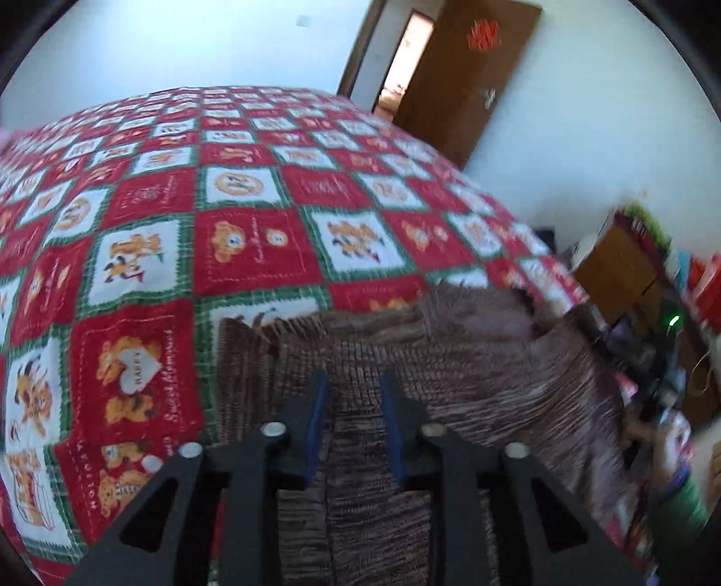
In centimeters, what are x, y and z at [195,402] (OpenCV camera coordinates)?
(-8.2, 4.9, 12.0)

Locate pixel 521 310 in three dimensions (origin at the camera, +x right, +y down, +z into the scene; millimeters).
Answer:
(171, 3, 244)

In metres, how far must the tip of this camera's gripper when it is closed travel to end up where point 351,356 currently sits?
0.032

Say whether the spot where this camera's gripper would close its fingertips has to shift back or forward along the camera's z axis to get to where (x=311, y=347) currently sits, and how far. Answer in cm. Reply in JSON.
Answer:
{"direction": "forward", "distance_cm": 2.8}

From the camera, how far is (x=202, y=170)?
25.8cm

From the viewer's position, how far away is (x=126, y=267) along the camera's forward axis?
6.08 inches

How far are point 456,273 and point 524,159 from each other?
1.792m

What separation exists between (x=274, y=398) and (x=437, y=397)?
98mm

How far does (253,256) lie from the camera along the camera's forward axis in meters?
0.197

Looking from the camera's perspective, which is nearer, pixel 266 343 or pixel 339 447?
pixel 339 447

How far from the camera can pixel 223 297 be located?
6.53 inches

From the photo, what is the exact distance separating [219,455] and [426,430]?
6.1cm

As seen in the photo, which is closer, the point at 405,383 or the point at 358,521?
the point at 358,521

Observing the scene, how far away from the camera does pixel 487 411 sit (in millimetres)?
162

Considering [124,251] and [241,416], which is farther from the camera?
[124,251]

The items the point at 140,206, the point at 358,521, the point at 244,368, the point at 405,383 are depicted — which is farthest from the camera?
the point at 140,206

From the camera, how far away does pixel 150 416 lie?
106mm

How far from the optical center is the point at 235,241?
202mm

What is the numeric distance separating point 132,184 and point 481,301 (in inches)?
15.22

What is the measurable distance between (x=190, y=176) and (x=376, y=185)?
23.2 cm

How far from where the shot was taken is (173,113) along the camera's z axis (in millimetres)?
410

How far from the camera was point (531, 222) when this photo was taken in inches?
59.11

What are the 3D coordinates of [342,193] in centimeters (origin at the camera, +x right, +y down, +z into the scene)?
(-1.3, -12.9, 29.6)

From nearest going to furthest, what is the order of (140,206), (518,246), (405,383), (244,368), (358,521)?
(358,521)
(244,368)
(405,383)
(140,206)
(518,246)

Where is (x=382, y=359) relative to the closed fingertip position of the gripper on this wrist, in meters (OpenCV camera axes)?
(0.018, -0.003, 0.037)

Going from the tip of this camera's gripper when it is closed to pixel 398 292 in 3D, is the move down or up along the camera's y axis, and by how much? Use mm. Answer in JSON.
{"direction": "up", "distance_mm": 46}

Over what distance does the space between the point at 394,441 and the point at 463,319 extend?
15.6 centimetres
